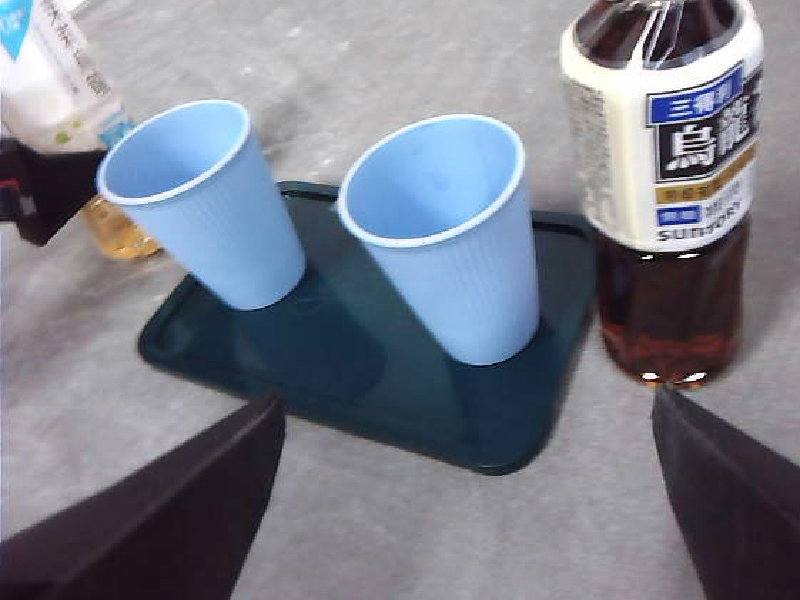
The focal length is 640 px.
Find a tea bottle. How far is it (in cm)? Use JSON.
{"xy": [663, 158], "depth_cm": 20.0}
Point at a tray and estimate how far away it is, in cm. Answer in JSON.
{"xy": [357, 358], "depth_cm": 35.2}
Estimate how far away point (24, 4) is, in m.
0.344
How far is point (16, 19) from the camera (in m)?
0.344
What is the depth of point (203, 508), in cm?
9.1
